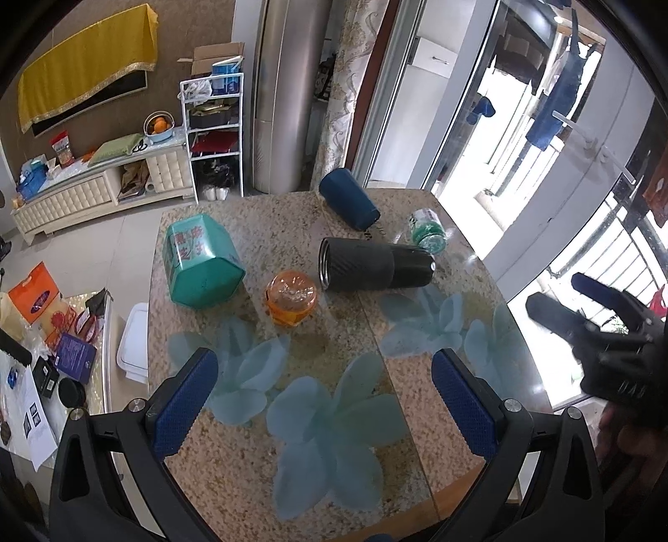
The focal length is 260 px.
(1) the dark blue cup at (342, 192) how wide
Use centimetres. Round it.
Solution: 7cm
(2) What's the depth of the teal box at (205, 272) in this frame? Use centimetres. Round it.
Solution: 29cm
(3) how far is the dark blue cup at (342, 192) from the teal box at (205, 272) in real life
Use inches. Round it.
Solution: 11in
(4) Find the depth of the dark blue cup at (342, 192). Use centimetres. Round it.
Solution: 46cm
